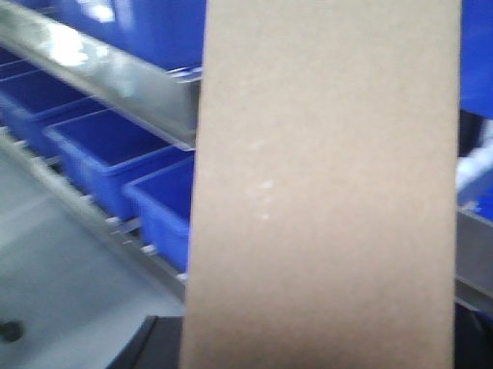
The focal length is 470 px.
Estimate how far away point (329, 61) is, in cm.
8.8
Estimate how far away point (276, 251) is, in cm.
8.5
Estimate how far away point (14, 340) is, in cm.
143.9
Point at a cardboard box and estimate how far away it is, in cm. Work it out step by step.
Position in the image: (318, 231)
Endpoints: (192, 228), (454, 234)
Apparent size = sqrt((454 - 192)^2 + (234 - 228)^2) = 262 px
Actual size: about 4.7 cm
Depth = focal length * actual size / apparent size = 470 * 4.7 / 262 = 8.4 cm
